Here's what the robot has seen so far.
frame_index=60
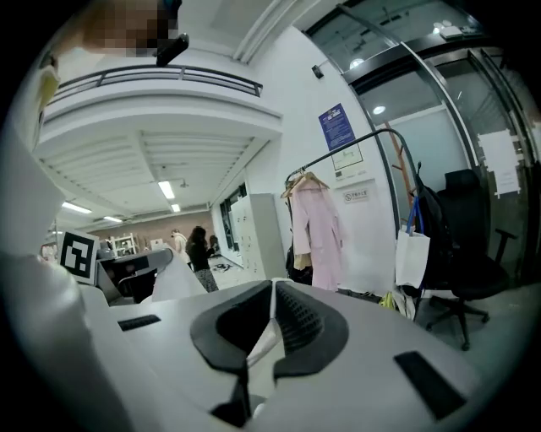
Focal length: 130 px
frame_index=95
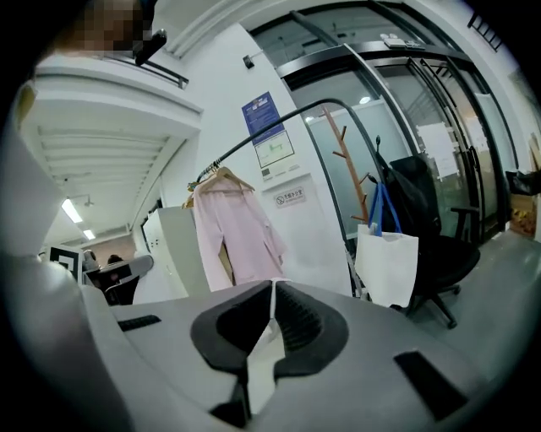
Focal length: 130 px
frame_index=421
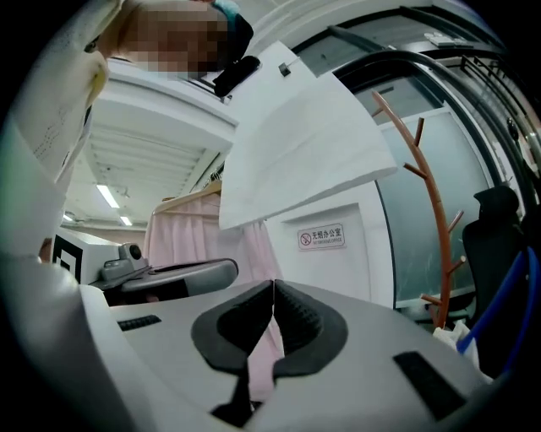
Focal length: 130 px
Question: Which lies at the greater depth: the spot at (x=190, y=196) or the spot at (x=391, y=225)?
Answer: spot at (x=391, y=225)

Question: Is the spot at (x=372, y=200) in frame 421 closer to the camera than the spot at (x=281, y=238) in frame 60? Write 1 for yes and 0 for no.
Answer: 1

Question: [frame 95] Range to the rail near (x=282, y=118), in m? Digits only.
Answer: 0.52

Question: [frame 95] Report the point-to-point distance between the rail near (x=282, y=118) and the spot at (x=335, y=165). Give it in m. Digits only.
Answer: 0.83

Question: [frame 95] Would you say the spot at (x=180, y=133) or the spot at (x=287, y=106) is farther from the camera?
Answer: spot at (x=180, y=133)

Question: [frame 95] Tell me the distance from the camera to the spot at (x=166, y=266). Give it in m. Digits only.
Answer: 1.23

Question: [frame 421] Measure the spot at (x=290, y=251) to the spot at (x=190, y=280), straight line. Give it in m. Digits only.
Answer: 0.68

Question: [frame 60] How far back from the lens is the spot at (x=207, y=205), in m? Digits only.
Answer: 5.42

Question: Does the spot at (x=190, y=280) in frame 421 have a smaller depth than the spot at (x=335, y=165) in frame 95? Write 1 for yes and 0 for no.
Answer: 1

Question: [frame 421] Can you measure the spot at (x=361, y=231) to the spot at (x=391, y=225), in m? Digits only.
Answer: 0.42

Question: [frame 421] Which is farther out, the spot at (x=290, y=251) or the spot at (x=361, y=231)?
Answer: spot at (x=290, y=251)

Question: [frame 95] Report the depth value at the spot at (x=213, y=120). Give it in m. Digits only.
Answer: 1.15

